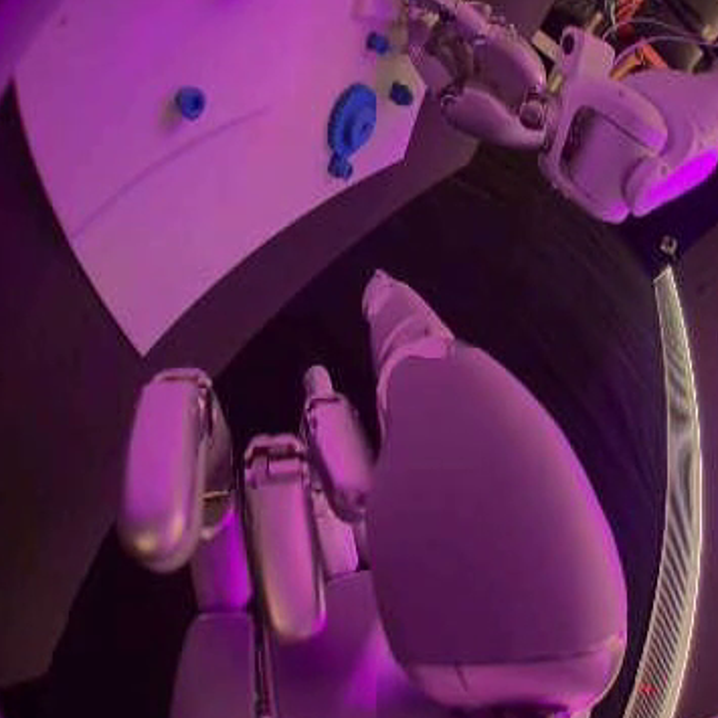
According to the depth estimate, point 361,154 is 30 centimetres from the camera.
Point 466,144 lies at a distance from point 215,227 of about 63 centimetres.
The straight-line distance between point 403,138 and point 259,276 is 25 centimetres.
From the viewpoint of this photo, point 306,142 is 22 centimetres away.
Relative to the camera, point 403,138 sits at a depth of 35 centimetres.
